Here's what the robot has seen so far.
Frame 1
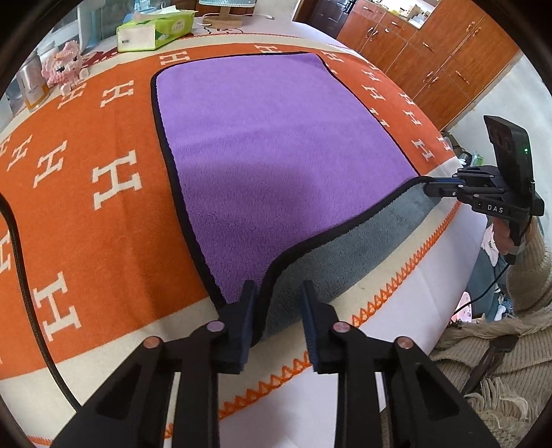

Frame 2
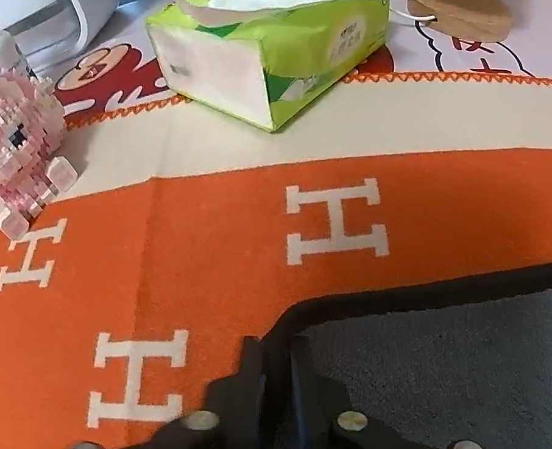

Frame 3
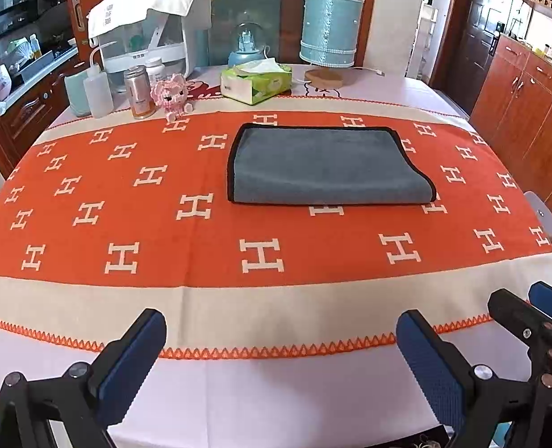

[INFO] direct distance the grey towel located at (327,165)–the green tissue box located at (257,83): 250 mm
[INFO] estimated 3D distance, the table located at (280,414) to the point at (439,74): 3638 mm
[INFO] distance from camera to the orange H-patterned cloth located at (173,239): 323 mm
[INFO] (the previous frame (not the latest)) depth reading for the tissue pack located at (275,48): 166 mm
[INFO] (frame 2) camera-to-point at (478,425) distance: 108 mm
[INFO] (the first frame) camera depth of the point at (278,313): 121 mm
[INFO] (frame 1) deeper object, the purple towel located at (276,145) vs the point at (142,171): The purple towel located at (276,145)
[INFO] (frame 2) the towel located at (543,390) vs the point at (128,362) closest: The towel located at (543,390)
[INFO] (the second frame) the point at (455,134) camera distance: 197 mm
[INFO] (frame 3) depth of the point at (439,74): 2532 mm
